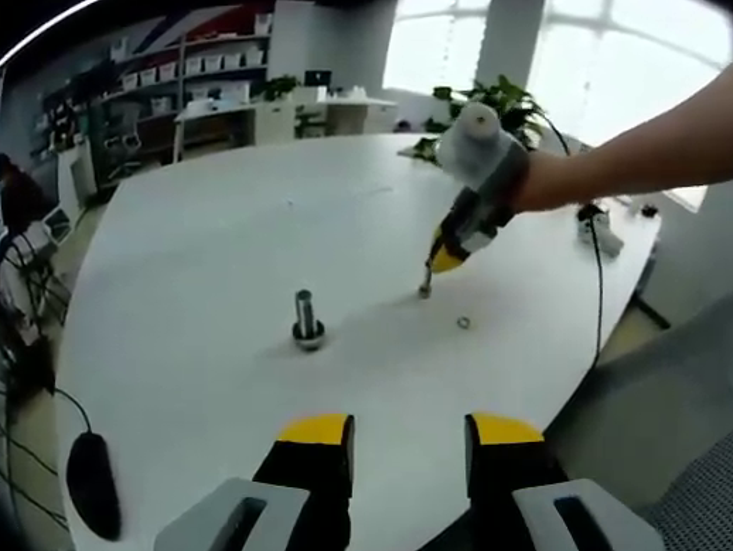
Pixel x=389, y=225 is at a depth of 56cm.
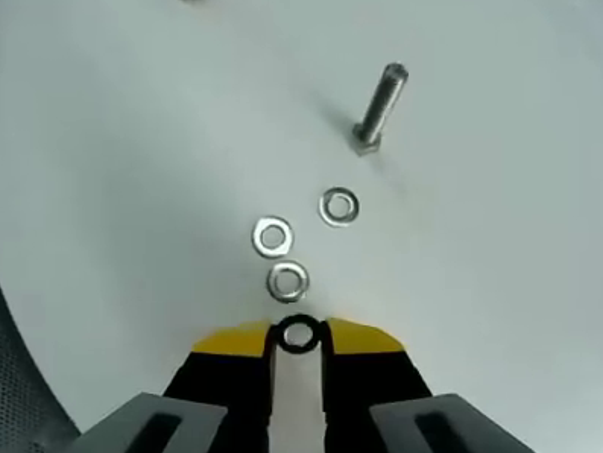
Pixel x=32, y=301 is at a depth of 14cm.
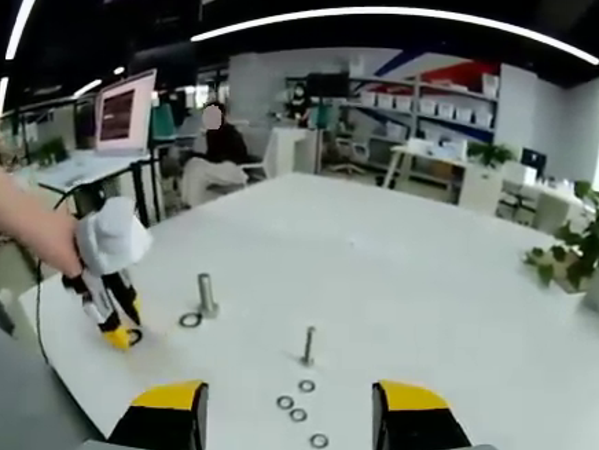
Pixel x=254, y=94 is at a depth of 616cm.
